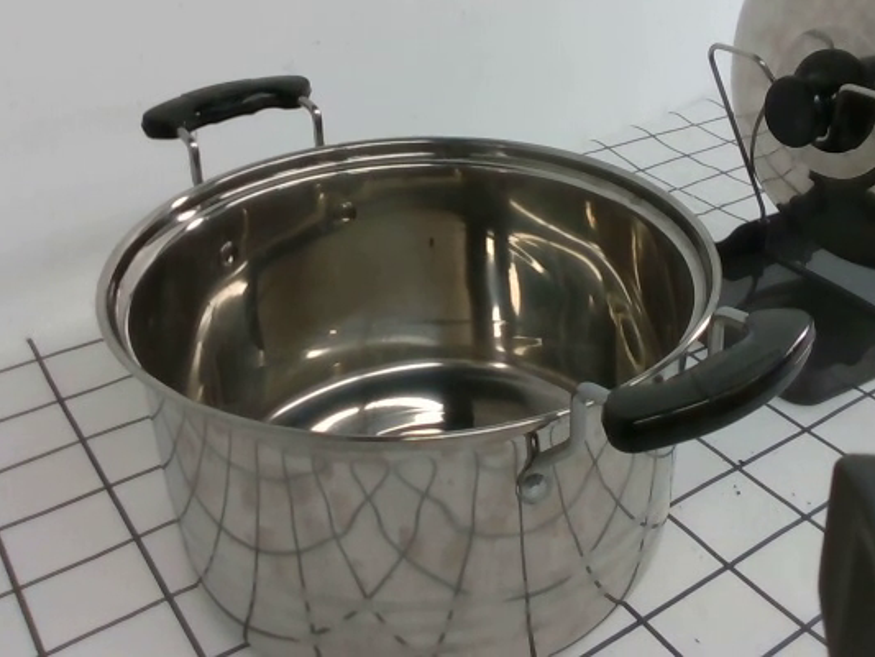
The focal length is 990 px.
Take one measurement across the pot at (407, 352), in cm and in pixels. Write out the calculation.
Real span ≈ 20.9 cm
Opposite edges: (99, 313), (670, 473)
Span in pixels = sqrt((670 - 99)^2 + (473 - 313)^2) = 593 px
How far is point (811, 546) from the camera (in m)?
0.427
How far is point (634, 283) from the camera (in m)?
0.438
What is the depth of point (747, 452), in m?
0.481
